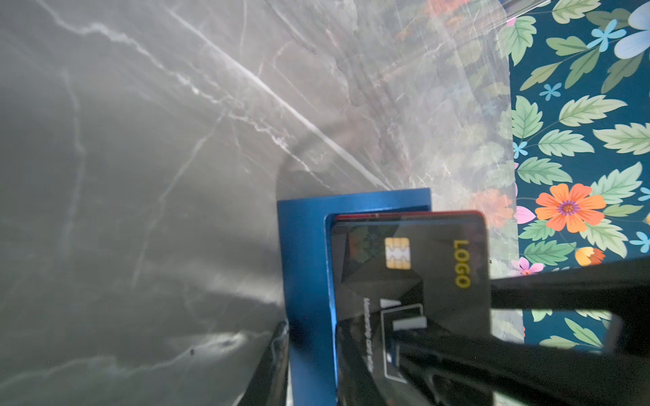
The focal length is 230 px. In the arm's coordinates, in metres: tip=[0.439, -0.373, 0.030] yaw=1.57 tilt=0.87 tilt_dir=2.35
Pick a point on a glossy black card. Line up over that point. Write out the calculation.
Glossy black card: pixel (411, 280)
Spot straight below the gripper: (316, 331)
Gap right in the picture: about 0.015 m
Gap up in the picture: about 0.023 m
Picture right, in the arm's axes = (cos(yaw), sin(yaw)) = (cos(1.57), sin(1.57)) = (0.001, 1.000)
Picture up, in the arm's axes = (-sin(yaw), cos(yaw)) = (-1.000, 0.001)
Move = gap right * picture right + gap up * picture up = 0.015 * (0.001, 1.000) + 0.023 * (-1.000, 0.001) = (-0.023, 0.015) m
Goal = tip + move = (0.439, -0.373) + (-0.023, 0.015) = (0.416, -0.358) m
Distance to move = sqrt((-0.023)^2 + 0.015^2) = 0.027 m
Already lined up (within 0.02 m)? 0.027 >= 0.02, so no
